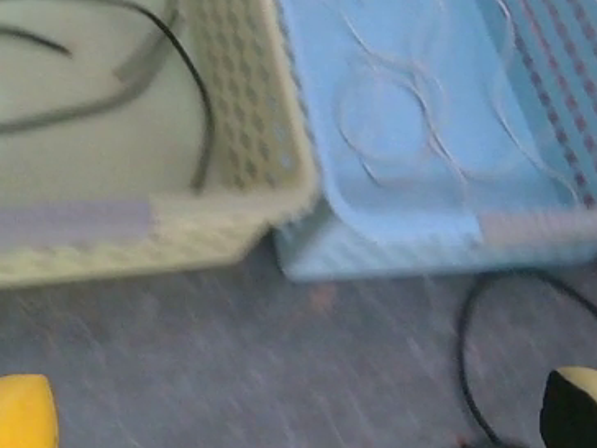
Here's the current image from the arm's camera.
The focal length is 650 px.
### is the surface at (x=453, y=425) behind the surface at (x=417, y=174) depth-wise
Nope.

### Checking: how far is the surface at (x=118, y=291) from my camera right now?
284mm.

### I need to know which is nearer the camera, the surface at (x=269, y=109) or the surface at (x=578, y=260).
The surface at (x=269, y=109).

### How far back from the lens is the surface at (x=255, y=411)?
283mm.

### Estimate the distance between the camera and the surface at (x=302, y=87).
261mm.

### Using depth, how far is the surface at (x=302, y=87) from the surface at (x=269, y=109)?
18mm.

